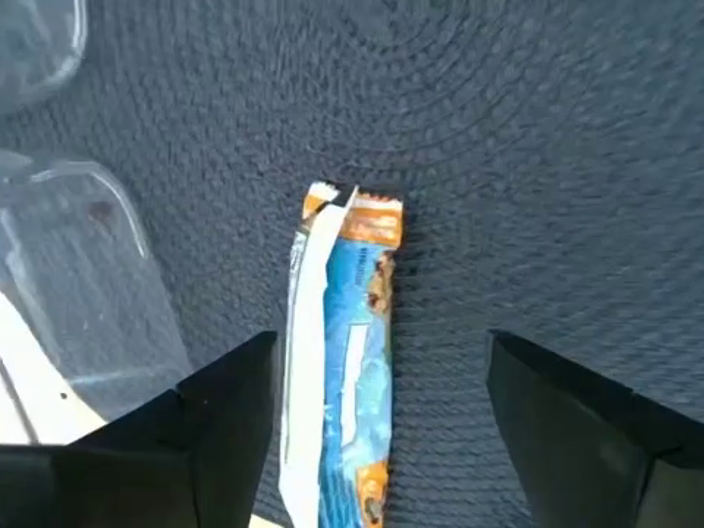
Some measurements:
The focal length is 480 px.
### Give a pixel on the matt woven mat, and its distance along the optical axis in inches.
<555, 162>, 5.4 inches

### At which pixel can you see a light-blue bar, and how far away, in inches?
<346, 360>, 5.3 inches

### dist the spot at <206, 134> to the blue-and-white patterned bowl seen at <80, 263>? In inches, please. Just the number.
no blue-and-white patterned bowl in this image

